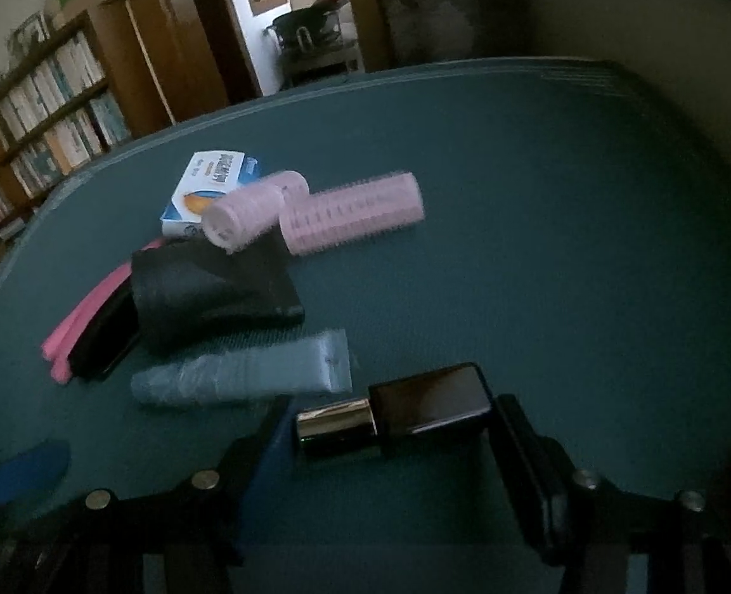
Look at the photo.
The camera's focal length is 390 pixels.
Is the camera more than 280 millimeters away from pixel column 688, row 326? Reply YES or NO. NO.
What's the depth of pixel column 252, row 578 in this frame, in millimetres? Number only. 109
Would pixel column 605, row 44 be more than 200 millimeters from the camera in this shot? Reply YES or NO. YES.
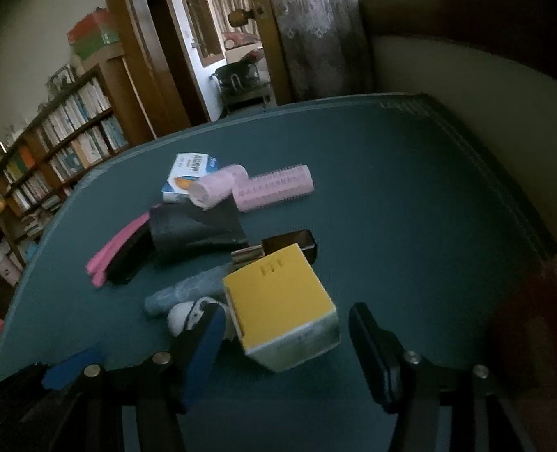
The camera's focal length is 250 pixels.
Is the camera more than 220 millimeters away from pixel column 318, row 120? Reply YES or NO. YES.
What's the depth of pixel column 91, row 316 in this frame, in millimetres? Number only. 192
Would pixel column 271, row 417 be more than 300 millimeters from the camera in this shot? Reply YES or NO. NO.
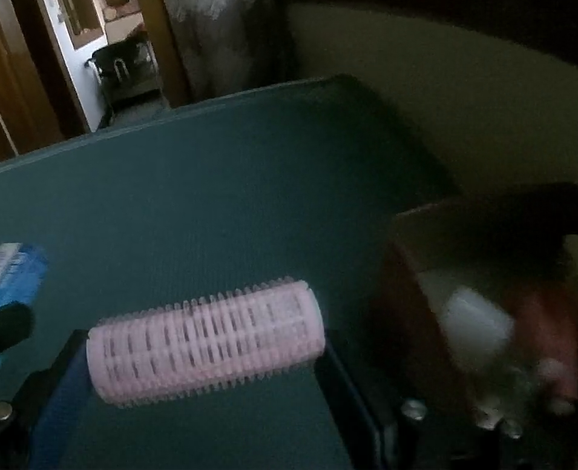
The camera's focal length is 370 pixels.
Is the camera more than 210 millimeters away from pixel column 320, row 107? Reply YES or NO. YES.
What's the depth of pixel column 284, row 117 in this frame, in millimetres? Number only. 459
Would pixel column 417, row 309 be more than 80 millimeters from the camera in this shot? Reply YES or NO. YES.
